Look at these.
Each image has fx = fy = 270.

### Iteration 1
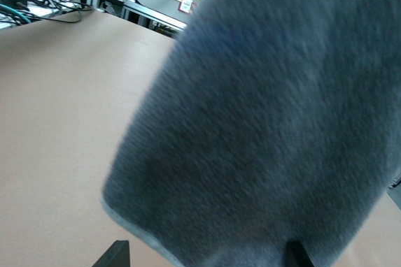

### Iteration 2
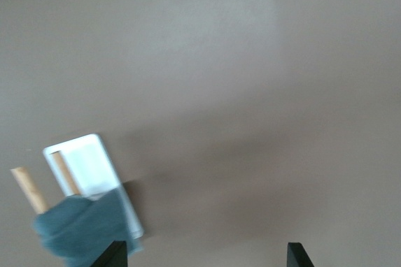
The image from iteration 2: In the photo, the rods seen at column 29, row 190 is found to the left of the gripper.
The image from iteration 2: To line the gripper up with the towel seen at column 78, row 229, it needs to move 24.1 cm to the left.
